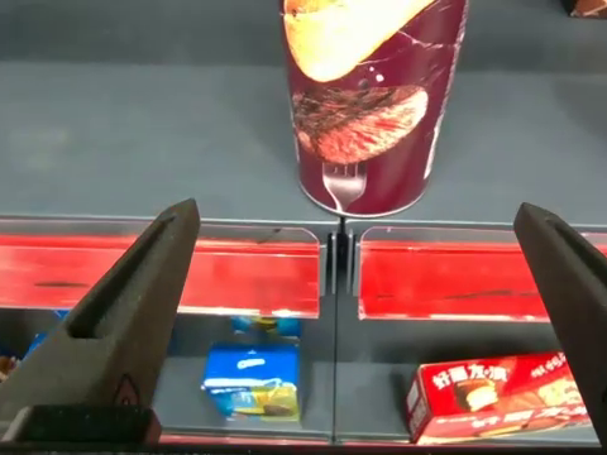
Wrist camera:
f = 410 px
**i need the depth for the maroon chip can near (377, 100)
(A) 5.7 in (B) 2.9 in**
A

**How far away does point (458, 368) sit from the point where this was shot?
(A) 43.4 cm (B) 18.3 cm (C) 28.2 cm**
A

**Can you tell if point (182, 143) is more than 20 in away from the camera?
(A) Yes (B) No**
B

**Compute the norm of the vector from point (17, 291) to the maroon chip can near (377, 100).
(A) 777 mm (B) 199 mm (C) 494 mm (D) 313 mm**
B

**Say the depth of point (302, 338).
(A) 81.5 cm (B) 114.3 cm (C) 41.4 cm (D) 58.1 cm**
D

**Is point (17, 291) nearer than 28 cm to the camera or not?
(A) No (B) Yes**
B

